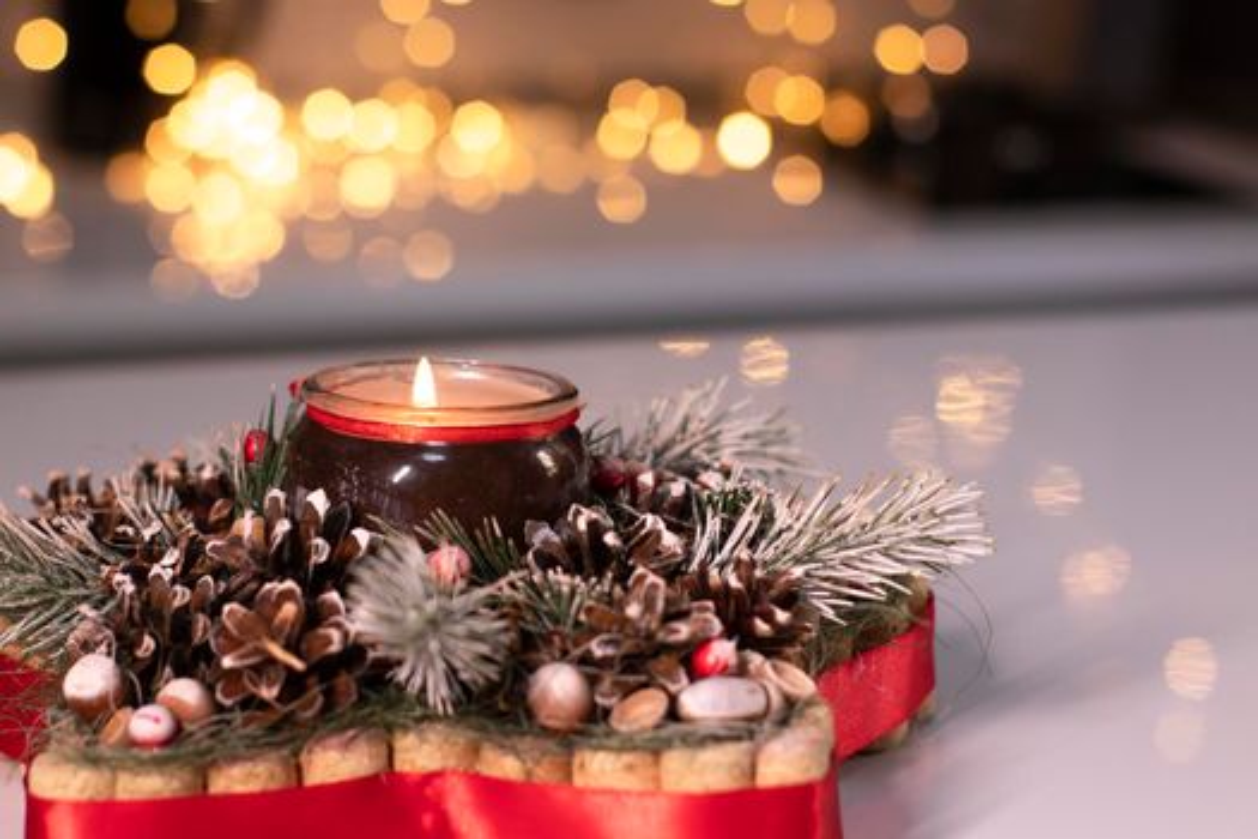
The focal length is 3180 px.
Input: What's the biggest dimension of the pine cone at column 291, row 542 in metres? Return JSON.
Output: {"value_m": 0.045}
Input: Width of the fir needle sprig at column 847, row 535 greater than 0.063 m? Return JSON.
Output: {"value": false}
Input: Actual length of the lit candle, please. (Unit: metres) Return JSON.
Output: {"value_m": 0.084}
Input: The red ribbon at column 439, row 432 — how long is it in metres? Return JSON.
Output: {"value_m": 0.076}
